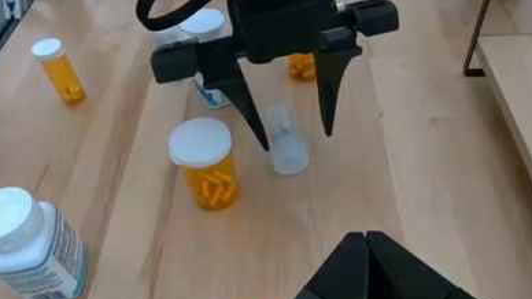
How wide must the gripper open to fit around the white cap located at (200,141)? Round it. Don't use digits.
Answer: Four centimetres
Estimate, in the real 3D scene, the distance from the bottle located at (33,247) to the white cap located at (200,141). Round it. Don't use digits.
Answer: Thirteen centimetres
